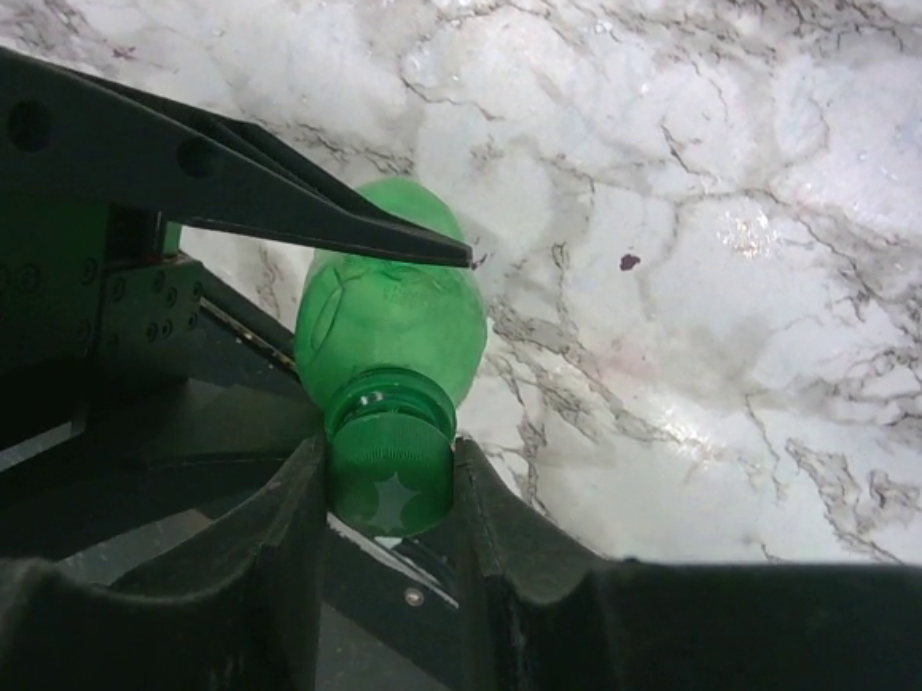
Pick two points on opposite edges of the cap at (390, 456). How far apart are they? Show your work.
Real size ≈ 2.8 cm
Edge pixels: (390, 413), (390, 535)
Apparent size = 535 - 413 = 122 px
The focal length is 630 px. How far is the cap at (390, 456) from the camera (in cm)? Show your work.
Depth = focal length × real size / apparent size = 630 × 2.8 / 122 = 14.5 cm
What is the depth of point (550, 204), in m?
0.307
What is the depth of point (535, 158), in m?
0.302
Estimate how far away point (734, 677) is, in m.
0.030
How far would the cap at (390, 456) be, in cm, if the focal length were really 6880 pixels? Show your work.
Depth = focal length × real size / apparent size = 6880 × 2.8 / 122 = 157.9 cm
